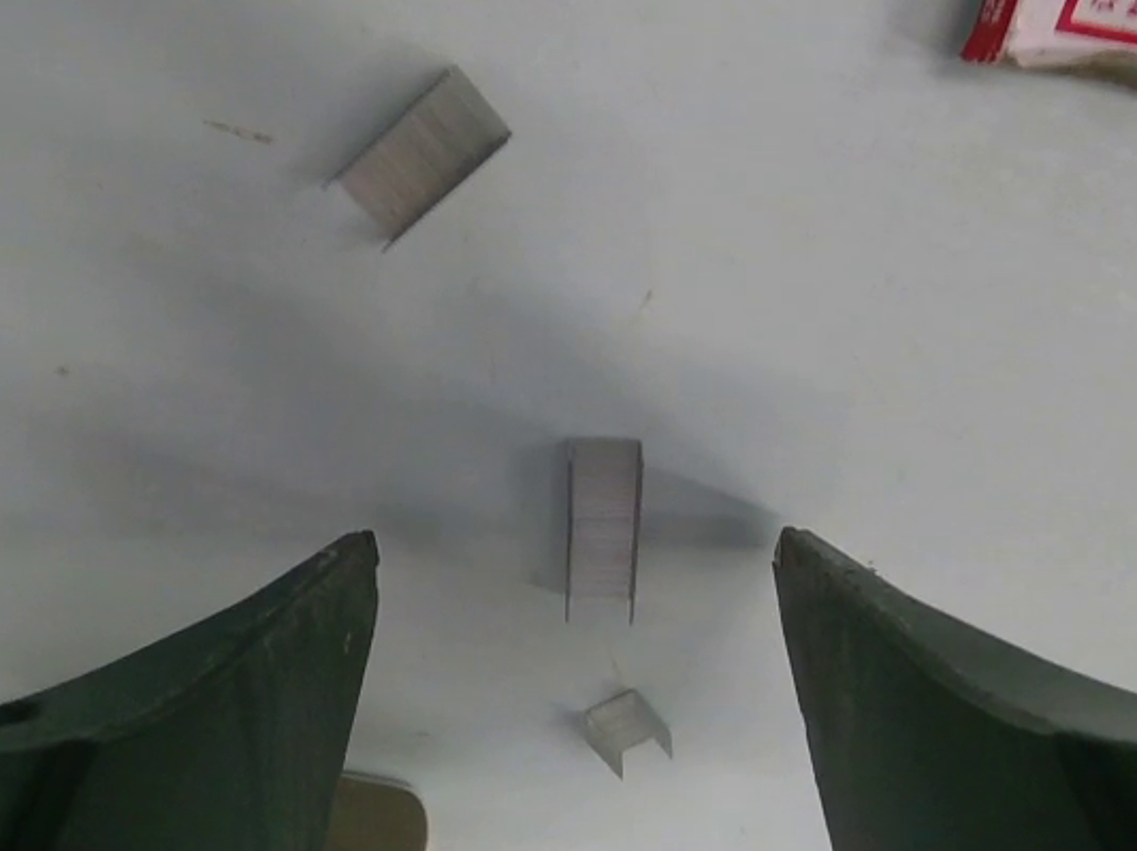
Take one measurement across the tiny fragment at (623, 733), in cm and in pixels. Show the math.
Actual size ≈ 1.6 cm
Endpoints: (594, 747), (658, 717)
Size in the image = sqrt((658 - 594)^2 + (747 - 717)^2) = 71 px
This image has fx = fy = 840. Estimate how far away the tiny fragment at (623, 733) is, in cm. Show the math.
Distance = focal length * actual size / size in the image = 840 * 1.6 / 71 = 18.9 cm
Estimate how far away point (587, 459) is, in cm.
14.4
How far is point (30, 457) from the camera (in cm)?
14.5
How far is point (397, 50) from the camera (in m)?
0.112
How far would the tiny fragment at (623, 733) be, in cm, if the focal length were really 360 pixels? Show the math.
Distance = focal length * actual size / size in the image = 360 * 1.6 / 71 = 8.1 cm
